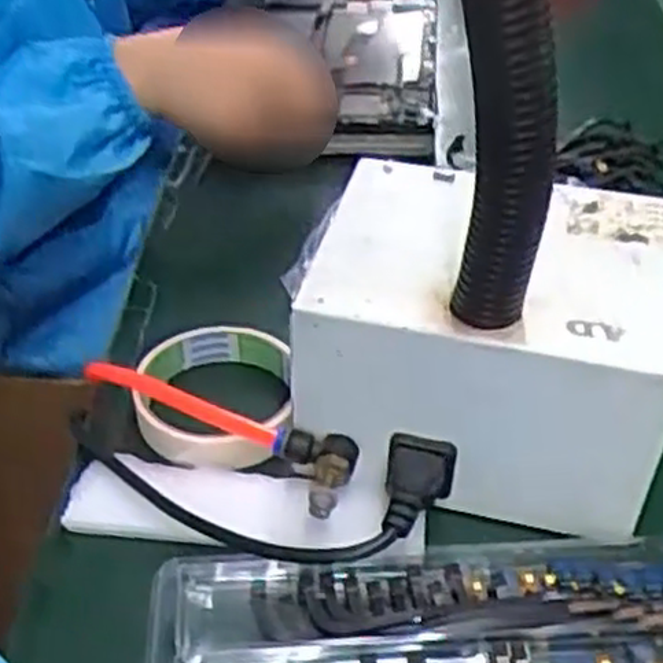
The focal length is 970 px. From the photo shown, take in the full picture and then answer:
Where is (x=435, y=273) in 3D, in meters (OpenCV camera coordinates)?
(0.044, -0.024, 0.412)

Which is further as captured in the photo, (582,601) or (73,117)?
(73,117)

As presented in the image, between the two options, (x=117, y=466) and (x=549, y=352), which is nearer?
(x=549, y=352)

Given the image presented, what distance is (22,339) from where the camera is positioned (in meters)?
0.76

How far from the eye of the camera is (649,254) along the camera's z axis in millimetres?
431

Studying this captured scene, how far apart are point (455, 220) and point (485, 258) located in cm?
5.4

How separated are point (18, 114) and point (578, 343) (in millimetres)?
353

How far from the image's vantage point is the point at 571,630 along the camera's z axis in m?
0.39

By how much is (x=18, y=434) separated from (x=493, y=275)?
21.46 inches

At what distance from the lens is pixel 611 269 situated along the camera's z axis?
1.373 feet

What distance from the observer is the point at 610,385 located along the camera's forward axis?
38.0 centimetres

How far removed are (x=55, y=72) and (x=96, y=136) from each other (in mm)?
45

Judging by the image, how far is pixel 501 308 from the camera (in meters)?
0.39

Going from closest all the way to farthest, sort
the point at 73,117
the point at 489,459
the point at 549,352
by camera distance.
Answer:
the point at 549,352, the point at 489,459, the point at 73,117

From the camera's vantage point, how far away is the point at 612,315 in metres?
0.39

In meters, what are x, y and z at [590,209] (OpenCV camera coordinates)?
(0.119, -0.056, 0.457)

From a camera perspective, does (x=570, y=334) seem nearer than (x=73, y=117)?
Yes

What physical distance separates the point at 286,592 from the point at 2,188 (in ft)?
1.02

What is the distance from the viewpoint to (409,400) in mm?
414

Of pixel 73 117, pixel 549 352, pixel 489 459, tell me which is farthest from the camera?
pixel 73 117

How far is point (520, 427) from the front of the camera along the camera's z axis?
408 millimetres

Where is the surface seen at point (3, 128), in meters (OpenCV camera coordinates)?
(-0.189, -0.117, 0.558)
